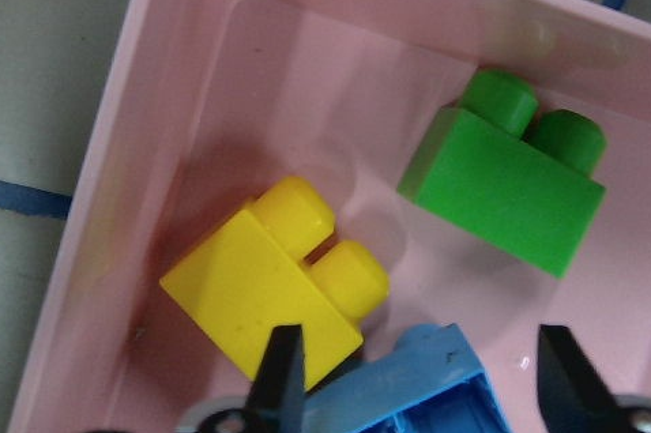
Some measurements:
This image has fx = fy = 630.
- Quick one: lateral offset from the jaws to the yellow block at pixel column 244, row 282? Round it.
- Left 6 centimeters
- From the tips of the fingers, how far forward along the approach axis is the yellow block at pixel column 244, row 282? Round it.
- 5 centimeters
